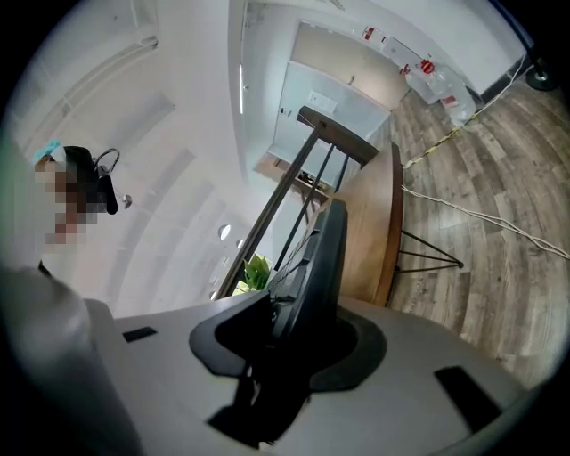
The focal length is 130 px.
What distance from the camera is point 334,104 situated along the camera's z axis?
6.938 feet

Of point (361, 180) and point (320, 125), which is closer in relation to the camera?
point (361, 180)

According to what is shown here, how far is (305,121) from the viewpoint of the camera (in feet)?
4.092

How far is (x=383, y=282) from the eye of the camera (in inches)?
6.22

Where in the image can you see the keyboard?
(312, 266)

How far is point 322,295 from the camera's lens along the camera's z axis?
6.7 centimetres

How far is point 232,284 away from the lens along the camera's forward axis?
70.2cm

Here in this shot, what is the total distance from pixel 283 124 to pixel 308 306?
4016mm

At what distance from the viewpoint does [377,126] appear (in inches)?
81.62

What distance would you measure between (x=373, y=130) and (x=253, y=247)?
325.4cm

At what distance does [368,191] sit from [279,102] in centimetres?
361.8

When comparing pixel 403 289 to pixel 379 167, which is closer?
pixel 379 167

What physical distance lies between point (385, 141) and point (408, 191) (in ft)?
4.502

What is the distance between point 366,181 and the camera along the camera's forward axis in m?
0.334

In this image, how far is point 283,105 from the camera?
2.541 m

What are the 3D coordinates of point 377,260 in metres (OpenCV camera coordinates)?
(0.136, 0.051, 0.180)

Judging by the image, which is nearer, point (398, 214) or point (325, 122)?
point (398, 214)

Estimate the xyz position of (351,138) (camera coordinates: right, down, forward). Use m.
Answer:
(0.673, -0.926, 1.196)
